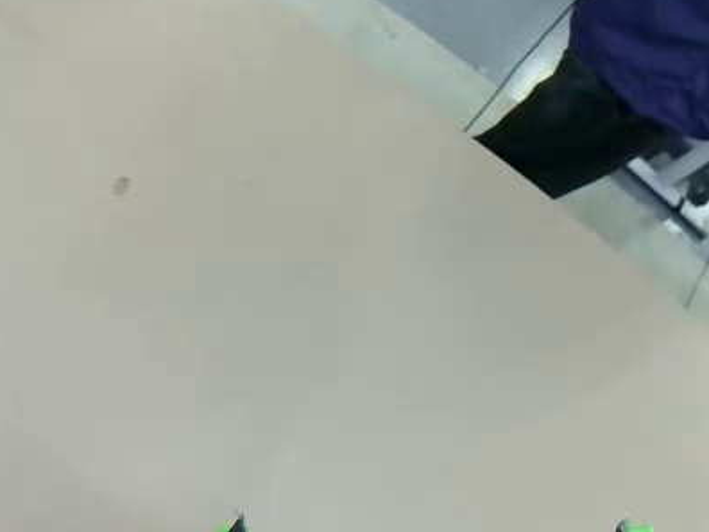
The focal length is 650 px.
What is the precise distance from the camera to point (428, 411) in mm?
479

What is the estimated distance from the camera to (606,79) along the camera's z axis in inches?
31.36

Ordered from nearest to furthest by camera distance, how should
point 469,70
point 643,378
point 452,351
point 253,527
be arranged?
point 253,527 < point 452,351 < point 643,378 < point 469,70

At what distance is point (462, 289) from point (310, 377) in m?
0.149

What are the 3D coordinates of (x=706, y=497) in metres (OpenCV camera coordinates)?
(0.335, 0.217, 0.531)

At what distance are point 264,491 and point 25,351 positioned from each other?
19.2 cm

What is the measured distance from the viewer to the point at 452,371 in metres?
0.497

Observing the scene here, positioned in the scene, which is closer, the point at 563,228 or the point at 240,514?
the point at 240,514

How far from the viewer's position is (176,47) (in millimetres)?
530

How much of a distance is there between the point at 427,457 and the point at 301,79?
1.090 feet

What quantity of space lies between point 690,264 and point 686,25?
1.412m

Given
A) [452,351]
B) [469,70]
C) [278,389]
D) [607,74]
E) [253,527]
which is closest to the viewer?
[253,527]

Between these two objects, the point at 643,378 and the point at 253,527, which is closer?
the point at 253,527

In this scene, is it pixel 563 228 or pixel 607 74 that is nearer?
pixel 563 228

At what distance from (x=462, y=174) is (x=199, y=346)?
0.897 ft

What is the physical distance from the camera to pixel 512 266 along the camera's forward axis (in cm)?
55.1

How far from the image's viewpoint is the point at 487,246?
0.549m

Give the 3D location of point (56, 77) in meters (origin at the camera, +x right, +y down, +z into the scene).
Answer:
(-0.247, -0.159, 0.487)

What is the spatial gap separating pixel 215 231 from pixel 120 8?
9.31 inches

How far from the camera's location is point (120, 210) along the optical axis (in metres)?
0.465

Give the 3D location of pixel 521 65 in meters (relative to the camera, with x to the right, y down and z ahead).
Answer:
(0.488, -0.613, 1.859)

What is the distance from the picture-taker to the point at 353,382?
47.1 cm

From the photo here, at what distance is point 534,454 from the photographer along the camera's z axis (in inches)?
19.38
